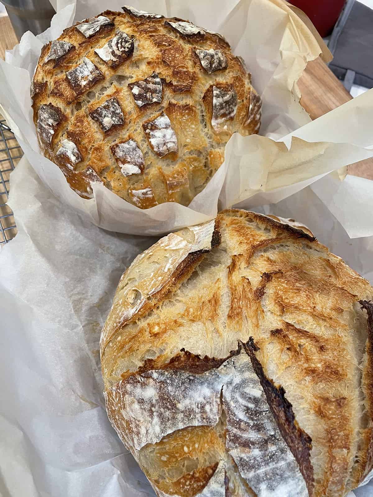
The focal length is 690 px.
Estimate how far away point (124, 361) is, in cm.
58.4
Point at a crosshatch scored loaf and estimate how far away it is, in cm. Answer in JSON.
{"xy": [140, 106], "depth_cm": 62.4}
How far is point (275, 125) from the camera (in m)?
0.736
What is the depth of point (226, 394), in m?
0.539
